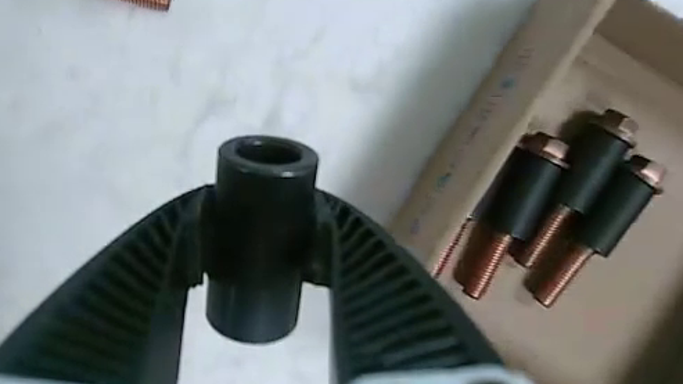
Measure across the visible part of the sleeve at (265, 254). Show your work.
Real span ≈ 4.3 cm
Endpoints: (265, 136), (265, 343)
Apparent span = 343 - 136 = 207 px
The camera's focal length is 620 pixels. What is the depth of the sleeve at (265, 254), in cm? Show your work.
Depth = focal length × real span / apparent span = 620 × 4.3 / 207 = 12.9 cm
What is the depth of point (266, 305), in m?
0.126
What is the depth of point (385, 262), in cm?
10.6
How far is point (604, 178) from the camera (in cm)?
24.8
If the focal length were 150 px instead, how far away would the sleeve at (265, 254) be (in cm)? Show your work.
Depth = focal length × real span / apparent span = 150 × 4.3 / 207 = 3.1 cm
